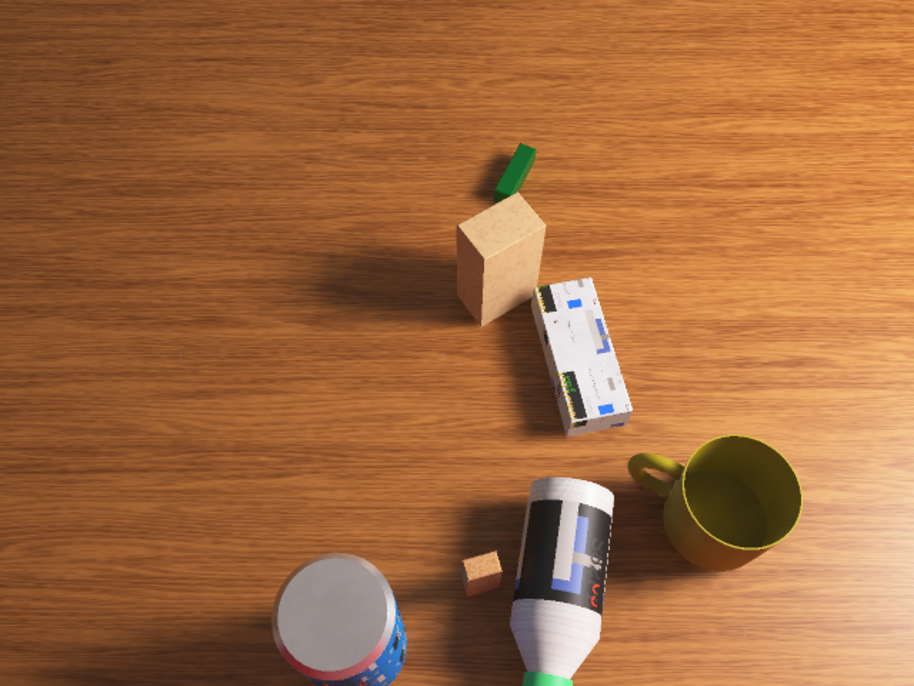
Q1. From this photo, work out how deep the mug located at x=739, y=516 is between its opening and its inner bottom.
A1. 64 millimeters.

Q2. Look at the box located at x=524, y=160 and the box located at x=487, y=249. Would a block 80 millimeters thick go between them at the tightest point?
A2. No.

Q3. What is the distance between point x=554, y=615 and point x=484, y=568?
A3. 51 millimeters.

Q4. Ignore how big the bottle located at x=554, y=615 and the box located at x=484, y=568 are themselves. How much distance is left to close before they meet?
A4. 10 millimeters.

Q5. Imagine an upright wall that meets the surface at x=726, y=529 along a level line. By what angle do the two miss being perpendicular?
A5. 0°.

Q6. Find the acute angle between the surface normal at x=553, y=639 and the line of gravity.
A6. 30°.

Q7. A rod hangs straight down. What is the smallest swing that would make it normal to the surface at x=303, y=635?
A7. 0°.

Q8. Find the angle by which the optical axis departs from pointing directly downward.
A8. 27°.

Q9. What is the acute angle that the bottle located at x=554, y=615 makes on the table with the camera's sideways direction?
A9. 80°.

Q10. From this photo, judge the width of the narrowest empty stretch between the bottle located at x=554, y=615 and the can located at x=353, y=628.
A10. 66 millimeters.

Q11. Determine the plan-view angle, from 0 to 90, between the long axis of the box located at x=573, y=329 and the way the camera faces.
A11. 11°.

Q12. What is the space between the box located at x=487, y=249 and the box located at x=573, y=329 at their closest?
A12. 6 millimeters.

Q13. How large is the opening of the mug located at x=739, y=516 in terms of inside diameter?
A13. 72 millimeters.

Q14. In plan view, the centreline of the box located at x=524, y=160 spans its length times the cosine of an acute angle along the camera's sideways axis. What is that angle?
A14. 65°.

